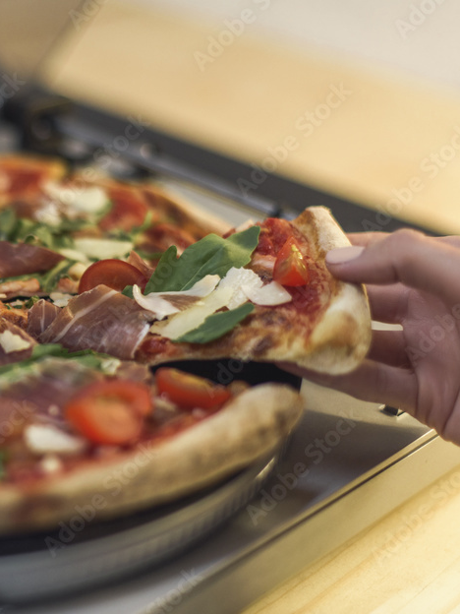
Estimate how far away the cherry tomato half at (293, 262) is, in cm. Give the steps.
Edges: (291, 236), (291, 287)
Physical span ≈ 2.3 cm
Apparent span = 287 - 236 = 51 px
Focal length ≈ 1650 px
Depth = focal length · physical span / apparent span = 1650 · 2.3 / 51 = 74.4 cm
